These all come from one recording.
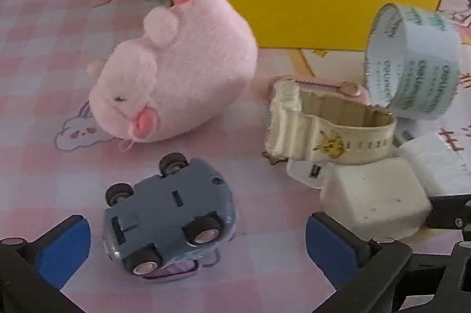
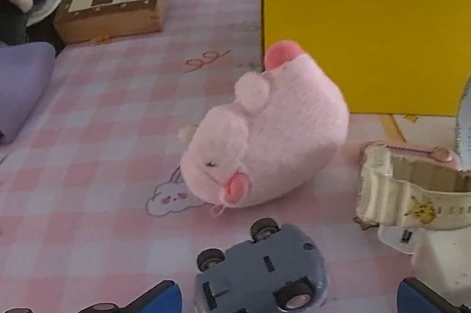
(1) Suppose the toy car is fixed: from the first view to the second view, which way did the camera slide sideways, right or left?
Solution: Left.
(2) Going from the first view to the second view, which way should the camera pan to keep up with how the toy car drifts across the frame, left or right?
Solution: Right.
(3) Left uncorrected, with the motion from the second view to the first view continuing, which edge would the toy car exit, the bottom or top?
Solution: Top.
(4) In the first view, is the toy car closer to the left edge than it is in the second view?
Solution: Yes.
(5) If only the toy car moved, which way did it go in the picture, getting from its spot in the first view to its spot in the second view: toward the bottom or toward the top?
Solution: Toward the bottom.
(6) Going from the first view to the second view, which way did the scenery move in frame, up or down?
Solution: Down.
